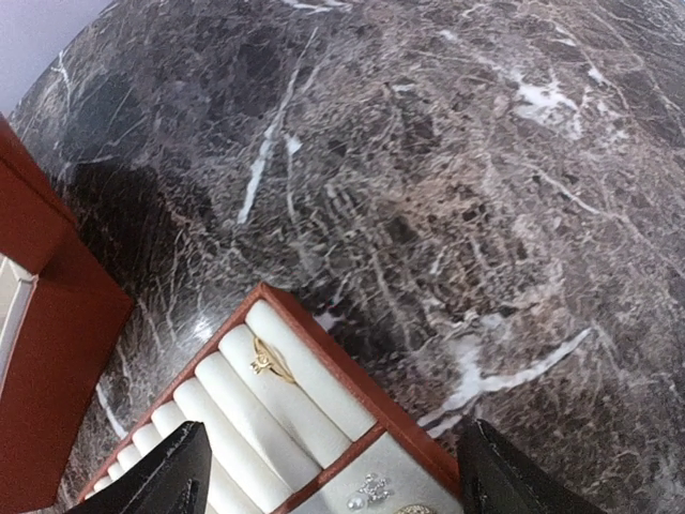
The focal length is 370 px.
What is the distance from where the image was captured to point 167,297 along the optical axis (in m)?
0.16

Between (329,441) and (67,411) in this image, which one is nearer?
(329,441)

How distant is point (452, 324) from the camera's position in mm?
121

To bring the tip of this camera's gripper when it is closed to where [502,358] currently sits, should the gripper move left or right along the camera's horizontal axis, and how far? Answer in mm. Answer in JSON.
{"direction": "right", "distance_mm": 58}

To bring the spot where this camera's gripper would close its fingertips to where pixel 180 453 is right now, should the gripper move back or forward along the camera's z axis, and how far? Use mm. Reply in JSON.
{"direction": "back", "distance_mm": 17}

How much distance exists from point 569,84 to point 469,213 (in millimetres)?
81

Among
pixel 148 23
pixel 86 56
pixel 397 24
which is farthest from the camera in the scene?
pixel 86 56

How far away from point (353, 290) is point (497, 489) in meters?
0.08

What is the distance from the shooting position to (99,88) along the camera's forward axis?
0.768 ft

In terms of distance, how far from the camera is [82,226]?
195mm

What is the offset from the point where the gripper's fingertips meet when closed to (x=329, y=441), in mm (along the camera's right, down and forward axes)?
(-1, 5, 11)

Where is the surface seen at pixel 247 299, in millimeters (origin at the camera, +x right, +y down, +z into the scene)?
(-30, 15, 129)

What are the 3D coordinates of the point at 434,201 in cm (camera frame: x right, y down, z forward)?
(3.8, -2.1, 13.3)

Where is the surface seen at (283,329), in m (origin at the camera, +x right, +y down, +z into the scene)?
(-0.017, 0.024, 0.122)

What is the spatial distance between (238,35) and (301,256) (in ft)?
0.50

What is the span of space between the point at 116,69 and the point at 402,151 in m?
0.25

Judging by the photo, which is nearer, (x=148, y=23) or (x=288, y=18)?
(x=288, y=18)

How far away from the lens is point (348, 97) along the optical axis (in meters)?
0.16

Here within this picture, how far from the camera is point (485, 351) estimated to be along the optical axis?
115 millimetres

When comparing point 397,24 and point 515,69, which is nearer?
point 515,69

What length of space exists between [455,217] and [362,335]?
5.5cm

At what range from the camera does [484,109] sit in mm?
135

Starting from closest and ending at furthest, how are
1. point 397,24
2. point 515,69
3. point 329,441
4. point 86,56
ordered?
1. point 329,441
2. point 515,69
3. point 397,24
4. point 86,56

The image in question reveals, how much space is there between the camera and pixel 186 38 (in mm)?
211

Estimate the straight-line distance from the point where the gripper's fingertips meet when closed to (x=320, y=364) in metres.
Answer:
0.03

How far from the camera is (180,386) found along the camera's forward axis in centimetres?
13.2

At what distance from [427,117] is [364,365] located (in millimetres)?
102
